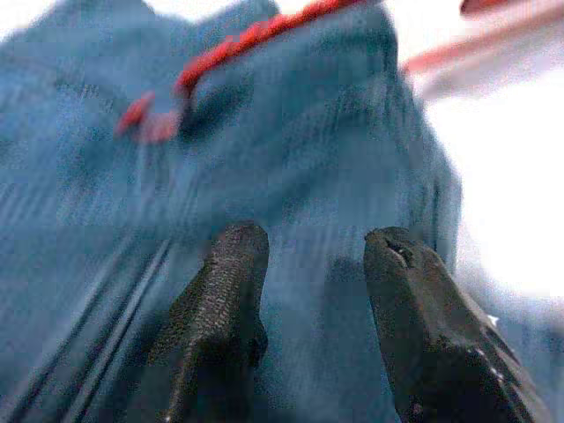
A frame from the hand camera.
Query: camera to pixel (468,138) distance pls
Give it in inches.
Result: Somewhere near 6.1 inches.
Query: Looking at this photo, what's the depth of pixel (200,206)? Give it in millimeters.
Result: Around 115 millimeters.
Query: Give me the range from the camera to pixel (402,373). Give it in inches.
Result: Looks like 2.7 inches.
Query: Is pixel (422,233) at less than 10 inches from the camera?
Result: yes
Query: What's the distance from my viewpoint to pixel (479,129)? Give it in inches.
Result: I'd say 6.3 inches.
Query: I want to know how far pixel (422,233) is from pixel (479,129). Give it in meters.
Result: About 0.072 meters.
